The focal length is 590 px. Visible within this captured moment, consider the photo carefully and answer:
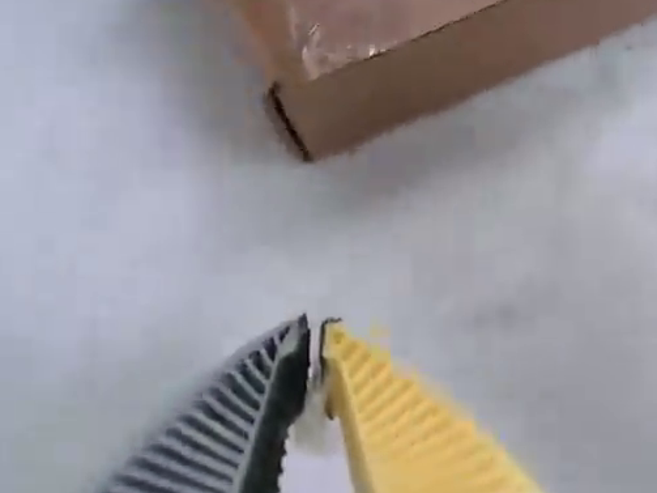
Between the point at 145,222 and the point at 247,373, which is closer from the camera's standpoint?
the point at 247,373

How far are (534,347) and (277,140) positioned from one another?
0.12 m

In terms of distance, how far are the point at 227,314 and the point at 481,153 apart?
104 millimetres

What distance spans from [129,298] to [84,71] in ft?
0.33

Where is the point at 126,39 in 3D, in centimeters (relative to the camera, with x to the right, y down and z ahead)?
(-8.2, -8.4, 24.3)

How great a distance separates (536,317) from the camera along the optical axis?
7.28 inches

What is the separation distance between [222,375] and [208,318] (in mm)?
93

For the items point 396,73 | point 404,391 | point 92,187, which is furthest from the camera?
point 92,187

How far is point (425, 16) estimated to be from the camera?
220 mm

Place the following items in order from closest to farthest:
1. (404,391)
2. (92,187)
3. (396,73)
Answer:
(404,391), (396,73), (92,187)

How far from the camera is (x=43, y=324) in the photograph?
0.21 m

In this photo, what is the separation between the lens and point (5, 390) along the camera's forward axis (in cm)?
20.5

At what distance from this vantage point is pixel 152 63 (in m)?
0.24

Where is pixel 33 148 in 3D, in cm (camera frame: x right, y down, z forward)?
(-11.4, -3.8, 23.3)

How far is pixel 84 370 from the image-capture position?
0.20 metres

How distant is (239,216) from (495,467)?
0.14 meters

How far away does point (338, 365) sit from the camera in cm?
11.6

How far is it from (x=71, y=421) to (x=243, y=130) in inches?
4.57

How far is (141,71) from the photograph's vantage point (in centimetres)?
23.7

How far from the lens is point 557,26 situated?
7.58 inches

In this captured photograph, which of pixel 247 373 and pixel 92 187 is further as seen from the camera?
pixel 92 187

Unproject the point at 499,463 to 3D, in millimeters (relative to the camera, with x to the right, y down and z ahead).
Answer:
(26, 33, 89)

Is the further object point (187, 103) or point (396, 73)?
point (187, 103)
